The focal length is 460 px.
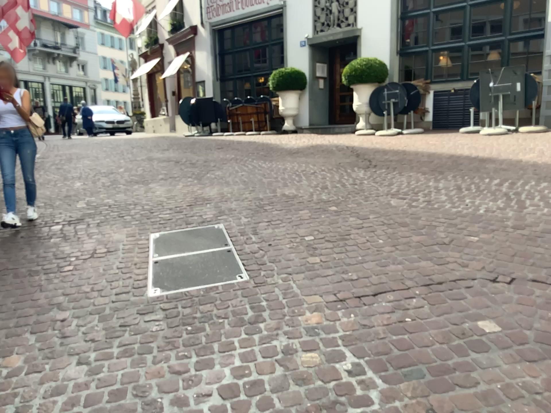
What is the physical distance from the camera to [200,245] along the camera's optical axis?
3.74 m

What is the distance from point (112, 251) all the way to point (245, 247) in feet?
3.58

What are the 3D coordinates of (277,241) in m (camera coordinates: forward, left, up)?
(3.72, -0.06, -0.28)

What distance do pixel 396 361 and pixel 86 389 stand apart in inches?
55.1

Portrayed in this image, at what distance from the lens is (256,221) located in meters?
4.30

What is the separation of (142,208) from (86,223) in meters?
0.62

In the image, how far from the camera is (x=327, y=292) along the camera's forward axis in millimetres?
2779

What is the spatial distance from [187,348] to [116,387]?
0.39 meters

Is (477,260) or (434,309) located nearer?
(434,309)

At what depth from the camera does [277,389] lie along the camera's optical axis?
1959 mm

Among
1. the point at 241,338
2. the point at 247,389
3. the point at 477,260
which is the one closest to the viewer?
the point at 247,389

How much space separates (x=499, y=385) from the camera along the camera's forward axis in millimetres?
1902

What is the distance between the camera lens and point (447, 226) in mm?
3779

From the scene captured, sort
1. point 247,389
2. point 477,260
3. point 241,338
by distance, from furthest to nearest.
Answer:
point 477,260 > point 241,338 > point 247,389

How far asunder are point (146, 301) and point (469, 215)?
281cm

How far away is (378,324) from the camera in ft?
7.86

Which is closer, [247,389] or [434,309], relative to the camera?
[247,389]

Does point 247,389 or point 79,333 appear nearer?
point 247,389

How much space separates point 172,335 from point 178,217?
2256 mm

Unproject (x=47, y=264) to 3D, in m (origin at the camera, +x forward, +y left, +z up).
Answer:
(3.49, 1.71, -0.44)

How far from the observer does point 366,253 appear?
3332 millimetres

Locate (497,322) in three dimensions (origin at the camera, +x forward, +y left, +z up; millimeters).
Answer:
(2344, -1163, -596)

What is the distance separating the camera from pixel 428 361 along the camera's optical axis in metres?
2.07
